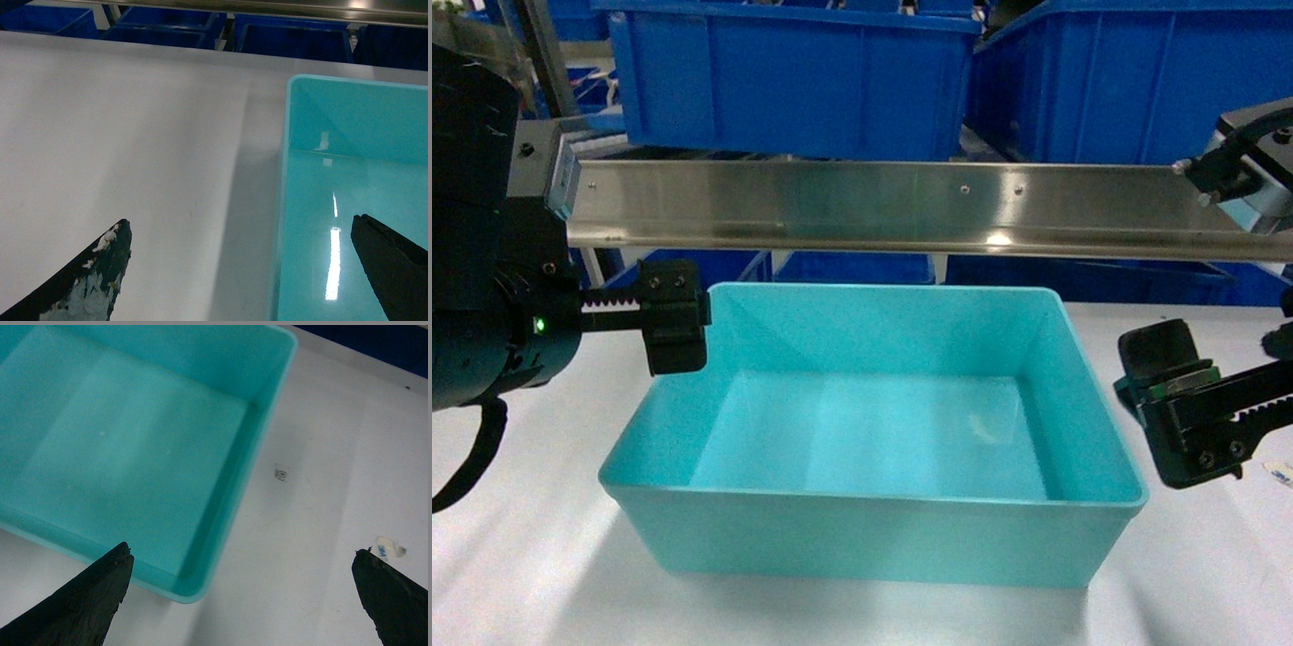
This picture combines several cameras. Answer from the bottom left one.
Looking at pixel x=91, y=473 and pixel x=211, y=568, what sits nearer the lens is pixel x=211, y=568.
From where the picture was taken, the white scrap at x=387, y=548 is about 29.4 cm away.
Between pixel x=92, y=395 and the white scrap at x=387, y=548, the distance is 37.9 cm.
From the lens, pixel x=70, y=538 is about 25.5 cm away.
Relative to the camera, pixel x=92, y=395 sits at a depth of 31.4 cm.
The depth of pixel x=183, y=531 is 27.3 cm.
